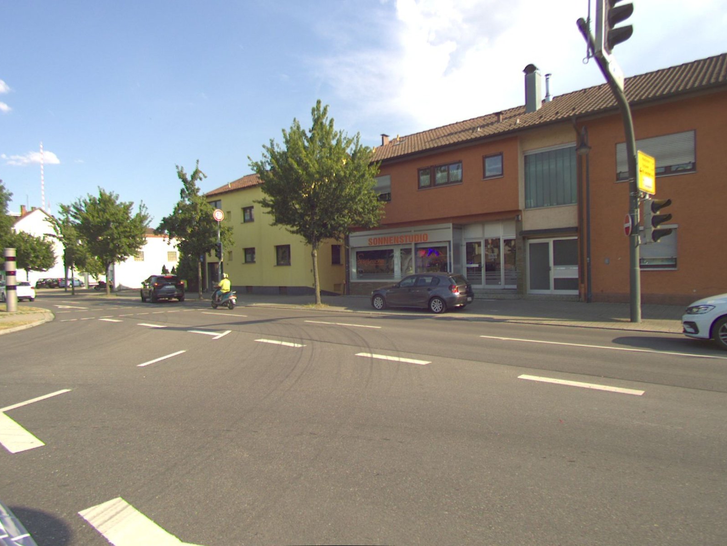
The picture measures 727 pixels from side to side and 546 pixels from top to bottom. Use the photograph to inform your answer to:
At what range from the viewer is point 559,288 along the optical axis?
60.9 feet

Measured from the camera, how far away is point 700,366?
746 cm

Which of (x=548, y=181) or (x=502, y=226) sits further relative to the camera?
(x=502, y=226)

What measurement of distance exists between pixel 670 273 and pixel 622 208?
8.79 ft

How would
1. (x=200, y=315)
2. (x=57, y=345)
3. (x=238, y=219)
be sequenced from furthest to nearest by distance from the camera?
1. (x=238, y=219)
2. (x=200, y=315)
3. (x=57, y=345)

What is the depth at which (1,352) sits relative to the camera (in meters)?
9.12

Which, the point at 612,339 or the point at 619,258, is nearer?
the point at 612,339

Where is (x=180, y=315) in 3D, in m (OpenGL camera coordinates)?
(-7.55, -1.71, -18.33)

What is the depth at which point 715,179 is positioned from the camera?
594 inches

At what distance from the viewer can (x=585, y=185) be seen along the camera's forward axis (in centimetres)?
1749

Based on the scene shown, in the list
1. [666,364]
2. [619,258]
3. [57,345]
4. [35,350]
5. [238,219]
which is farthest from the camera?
[238,219]

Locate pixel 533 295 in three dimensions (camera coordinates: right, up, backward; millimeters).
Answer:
(7016, -911, -19161)

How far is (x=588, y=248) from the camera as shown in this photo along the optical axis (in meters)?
17.5

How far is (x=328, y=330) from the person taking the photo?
12.7m

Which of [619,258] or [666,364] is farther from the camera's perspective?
[619,258]

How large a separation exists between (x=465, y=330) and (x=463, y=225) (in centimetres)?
991

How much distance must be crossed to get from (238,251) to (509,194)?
19.1 metres

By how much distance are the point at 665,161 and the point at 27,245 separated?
5778 centimetres

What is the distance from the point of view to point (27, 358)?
27.9ft

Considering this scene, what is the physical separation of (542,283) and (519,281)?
0.89m

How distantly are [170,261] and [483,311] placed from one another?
38.6 metres

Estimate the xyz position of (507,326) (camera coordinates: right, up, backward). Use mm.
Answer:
(4199, -1517, -13444)

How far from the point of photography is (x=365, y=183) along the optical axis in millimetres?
18160
